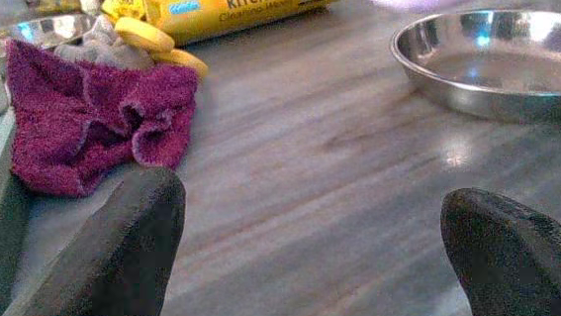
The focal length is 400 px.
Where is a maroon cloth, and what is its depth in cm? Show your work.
Location: (80, 113)
Opposite edges: (15, 114), (188, 142)
Size in the image = sqrt((188 - 15)^2 + (142 - 114)^2) = 175 px
Real size ≈ 10.0 cm
Distance = focal length * real size / size in the image = 400 * 10.0 / 175 = 22.9 cm
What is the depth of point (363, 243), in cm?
16.9
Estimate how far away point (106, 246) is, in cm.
6.6
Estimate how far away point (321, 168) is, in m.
0.213
